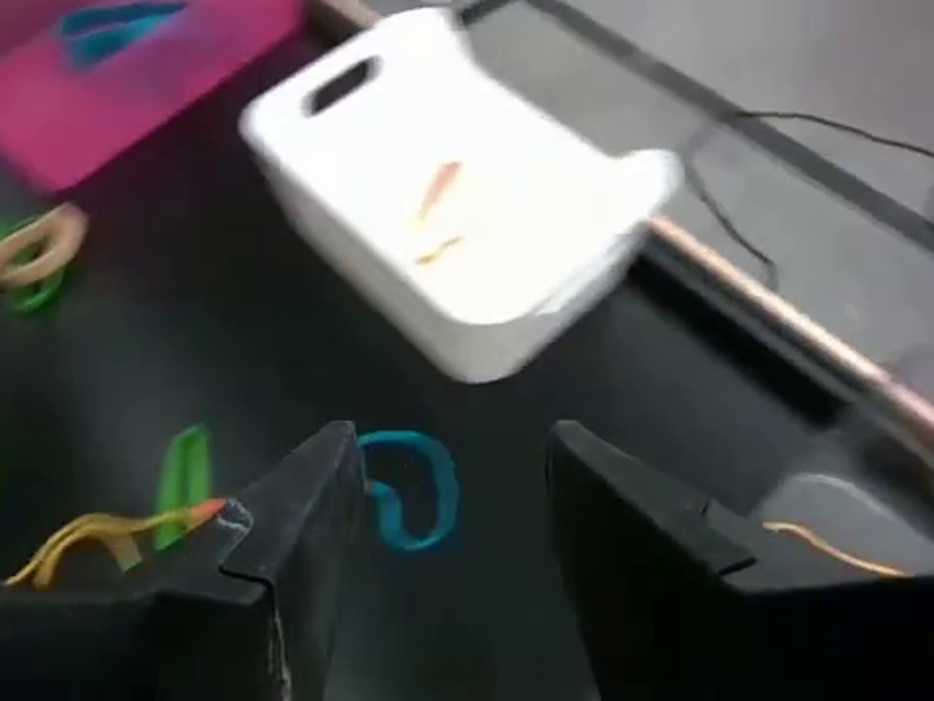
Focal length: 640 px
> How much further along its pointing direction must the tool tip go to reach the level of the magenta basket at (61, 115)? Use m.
0.324 meters
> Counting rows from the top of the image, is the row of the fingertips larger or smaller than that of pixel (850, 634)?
smaller
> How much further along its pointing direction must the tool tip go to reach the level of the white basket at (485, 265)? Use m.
0.270 meters
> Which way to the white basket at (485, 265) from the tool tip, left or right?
right
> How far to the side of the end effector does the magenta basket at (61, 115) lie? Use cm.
left: 22.5 centimeters
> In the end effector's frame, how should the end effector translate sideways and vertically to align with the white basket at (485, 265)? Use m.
right: 0.038 meters; down: 0.031 meters
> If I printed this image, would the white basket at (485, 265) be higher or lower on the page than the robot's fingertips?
higher
